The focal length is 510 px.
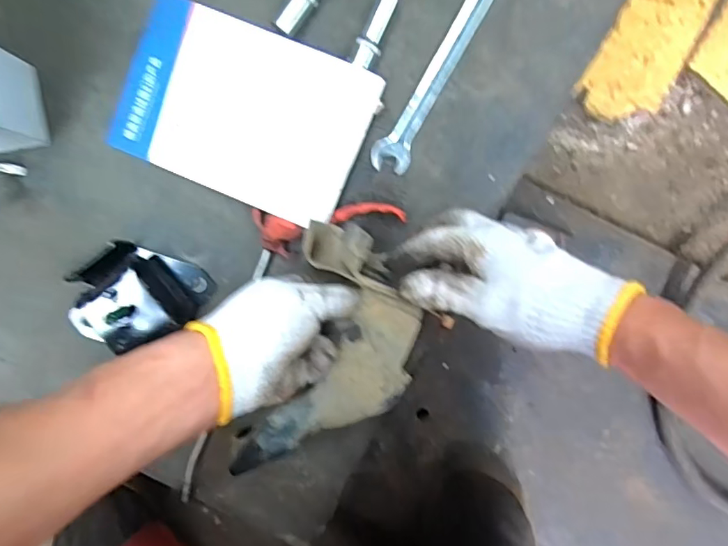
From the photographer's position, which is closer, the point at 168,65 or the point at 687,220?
the point at 168,65

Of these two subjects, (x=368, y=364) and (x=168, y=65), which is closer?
(x=368, y=364)

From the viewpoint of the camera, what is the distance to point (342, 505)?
510mm

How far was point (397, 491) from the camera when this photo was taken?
504mm

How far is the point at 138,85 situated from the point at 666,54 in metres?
0.467

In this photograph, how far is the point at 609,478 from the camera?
1.709ft

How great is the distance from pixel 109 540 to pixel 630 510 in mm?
495

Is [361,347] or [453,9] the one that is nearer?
[361,347]

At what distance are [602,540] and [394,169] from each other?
16.75 inches

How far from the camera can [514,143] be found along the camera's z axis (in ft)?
1.514

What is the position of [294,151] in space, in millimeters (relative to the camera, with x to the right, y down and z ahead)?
(-61, -106, 443)

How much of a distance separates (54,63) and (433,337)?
0.415m

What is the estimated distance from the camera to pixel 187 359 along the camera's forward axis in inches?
12.65

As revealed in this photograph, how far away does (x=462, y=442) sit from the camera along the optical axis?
1.643ft

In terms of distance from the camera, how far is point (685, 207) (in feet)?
1.692

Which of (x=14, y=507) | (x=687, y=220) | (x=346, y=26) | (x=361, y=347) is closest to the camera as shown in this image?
(x=14, y=507)

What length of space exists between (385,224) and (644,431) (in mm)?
327

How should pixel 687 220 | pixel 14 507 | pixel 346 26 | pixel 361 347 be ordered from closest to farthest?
pixel 14 507 < pixel 361 347 < pixel 346 26 < pixel 687 220

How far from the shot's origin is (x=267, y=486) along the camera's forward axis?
475mm

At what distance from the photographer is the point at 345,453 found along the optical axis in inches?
18.77

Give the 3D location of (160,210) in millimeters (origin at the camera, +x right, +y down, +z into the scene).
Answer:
(-183, -56, 449)

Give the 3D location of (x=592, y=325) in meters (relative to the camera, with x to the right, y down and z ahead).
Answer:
(0.141, 0.032, 0.324)

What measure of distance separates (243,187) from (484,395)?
0.302 metres
